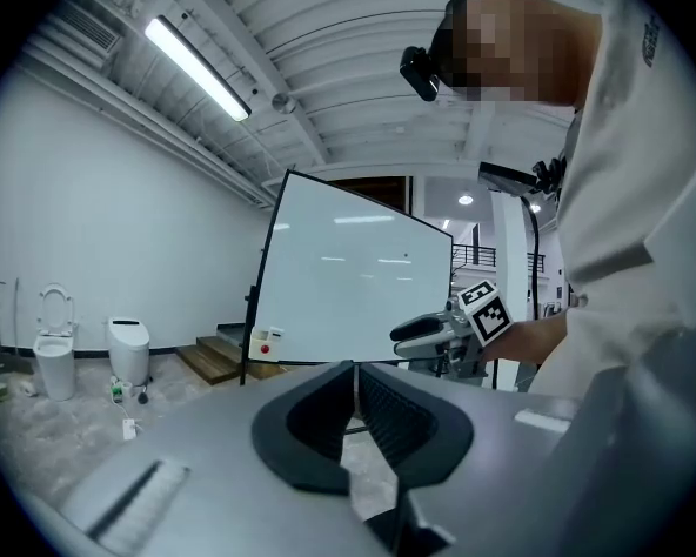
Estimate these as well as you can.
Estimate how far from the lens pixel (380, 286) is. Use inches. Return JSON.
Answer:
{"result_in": 36.9}
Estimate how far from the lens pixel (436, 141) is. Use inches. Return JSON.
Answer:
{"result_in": 60.7}
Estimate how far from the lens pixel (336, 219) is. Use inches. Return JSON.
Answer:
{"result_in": 33.4}
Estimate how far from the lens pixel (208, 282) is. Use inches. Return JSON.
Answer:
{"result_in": 90.2}
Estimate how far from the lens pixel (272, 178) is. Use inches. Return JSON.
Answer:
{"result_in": 94.5}
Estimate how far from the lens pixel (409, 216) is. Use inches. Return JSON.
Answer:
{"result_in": 40.3}
